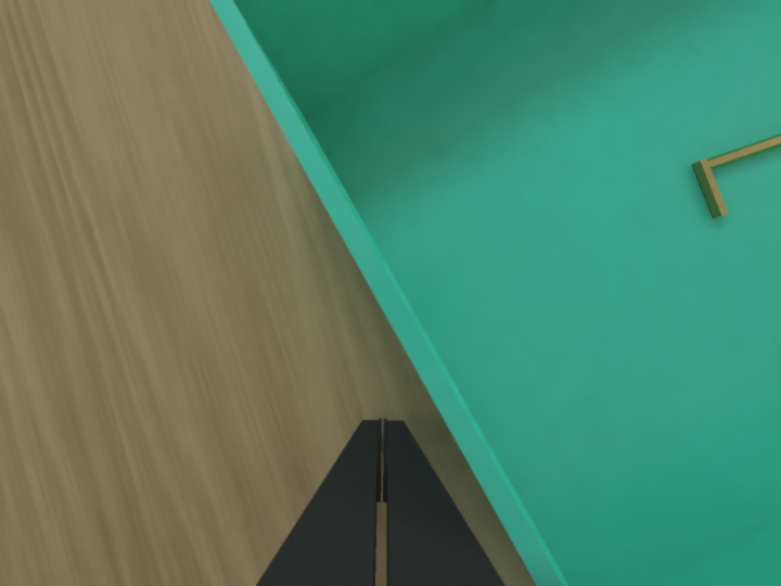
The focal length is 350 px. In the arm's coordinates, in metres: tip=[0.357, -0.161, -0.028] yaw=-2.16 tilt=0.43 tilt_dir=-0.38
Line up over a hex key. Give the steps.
Hex key: at (722, 161)
Going straight down, the gripper lands at: (383, 427)
Error right in the picture ≈ 0.107 m
Error up in the picture ≈ 0.088 m
Picture right, in the arm's axes = (cos(yaw), sin(yaw)) = (cos(-2.16), sin(-2.16)) = (-0.556, -0.831)
Picture up, in the arm's axes = (-sin(yaw), cos(yaw)) = (0.831, -0.556)
Move = error right × picture right + error up × picture up = 0.107 × (-0.556, -0.831) + 0.088 × (0.831, -0.556) = (0.014, -0.138) m
Target = tip + move = (0.357, -0.161) + (0.014, -0.138) = (0.371, -0.299) m
Length of the move = √(0.014² + (-0.138)²) = 0.139 m
Lined up already (within 0.02 m)? 0.139 ≥ 0.02, so no
